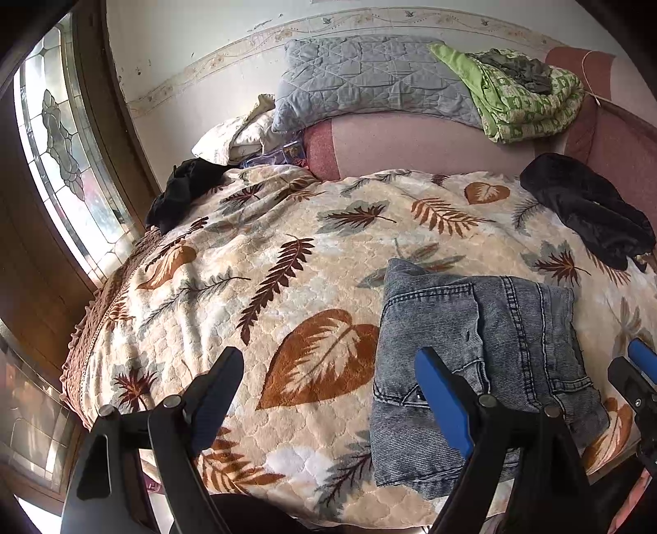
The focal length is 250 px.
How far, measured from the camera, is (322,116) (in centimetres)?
60.2

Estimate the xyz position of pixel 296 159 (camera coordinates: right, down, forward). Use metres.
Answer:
(-0.093, -0.366, 0.687)

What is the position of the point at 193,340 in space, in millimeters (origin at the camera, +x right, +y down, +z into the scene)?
(-184, 79, 304)

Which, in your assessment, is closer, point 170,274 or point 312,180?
point 170,274

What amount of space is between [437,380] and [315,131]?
28.89 inches

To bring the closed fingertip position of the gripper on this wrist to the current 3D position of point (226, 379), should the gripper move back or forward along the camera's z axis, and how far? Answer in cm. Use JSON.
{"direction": "back", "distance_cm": 4.2}

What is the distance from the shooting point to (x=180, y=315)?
0.343 metres

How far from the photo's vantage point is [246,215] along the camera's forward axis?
0.540 metres

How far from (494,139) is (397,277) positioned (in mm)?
561

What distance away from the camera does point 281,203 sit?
21.72 inches

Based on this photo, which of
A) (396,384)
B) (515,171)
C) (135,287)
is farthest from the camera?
(515,171)

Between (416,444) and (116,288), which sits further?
(116,288)

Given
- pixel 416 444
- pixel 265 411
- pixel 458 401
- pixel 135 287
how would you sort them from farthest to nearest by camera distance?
pixel 135 287
pixel 265 411
pixel 416 444
pixel 458 401

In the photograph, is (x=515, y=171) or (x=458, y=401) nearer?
(x=458, y=401)

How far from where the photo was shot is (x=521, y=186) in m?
0.464

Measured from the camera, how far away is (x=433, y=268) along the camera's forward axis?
1.111 feet

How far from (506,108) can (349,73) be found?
42.0 cm

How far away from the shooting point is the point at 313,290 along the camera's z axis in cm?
34.8

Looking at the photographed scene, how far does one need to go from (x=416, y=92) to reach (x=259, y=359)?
2.268 ft

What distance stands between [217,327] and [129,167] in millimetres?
1106

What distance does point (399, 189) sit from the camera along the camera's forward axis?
1.768 feet

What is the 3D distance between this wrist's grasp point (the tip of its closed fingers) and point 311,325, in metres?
0.175

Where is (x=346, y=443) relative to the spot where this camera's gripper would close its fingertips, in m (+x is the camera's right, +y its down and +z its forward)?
(0.017, 0.110, 0.064)

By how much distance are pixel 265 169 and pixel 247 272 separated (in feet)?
1.383

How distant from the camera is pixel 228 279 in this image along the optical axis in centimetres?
39.0

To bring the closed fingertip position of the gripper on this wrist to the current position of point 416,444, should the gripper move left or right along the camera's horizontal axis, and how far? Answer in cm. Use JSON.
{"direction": "right", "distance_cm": 6.3}

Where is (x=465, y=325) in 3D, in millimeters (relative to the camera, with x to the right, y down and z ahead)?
(126, 39, 203)
